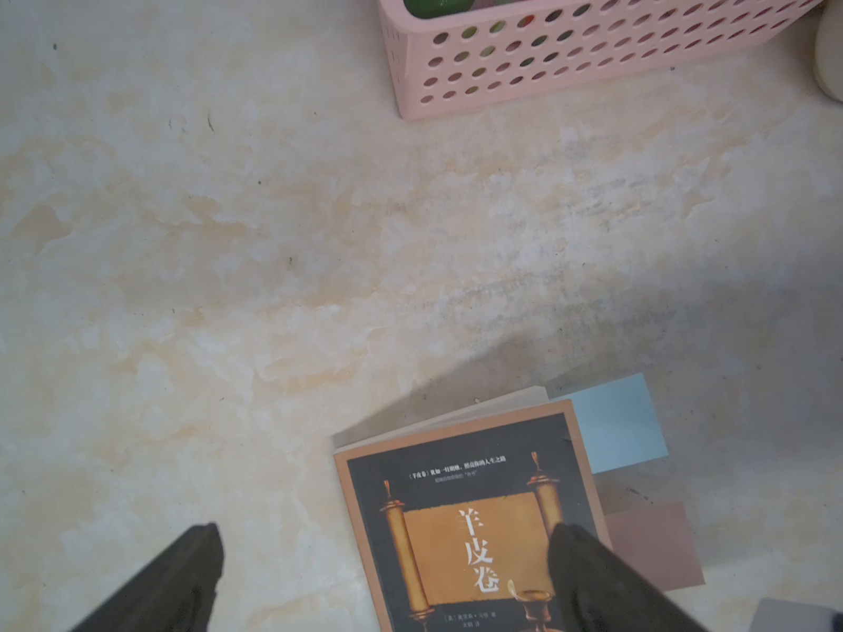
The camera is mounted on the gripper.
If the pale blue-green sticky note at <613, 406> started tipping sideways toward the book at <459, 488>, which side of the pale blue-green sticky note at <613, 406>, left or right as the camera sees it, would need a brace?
left
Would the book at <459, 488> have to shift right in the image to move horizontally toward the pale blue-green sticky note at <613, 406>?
yes
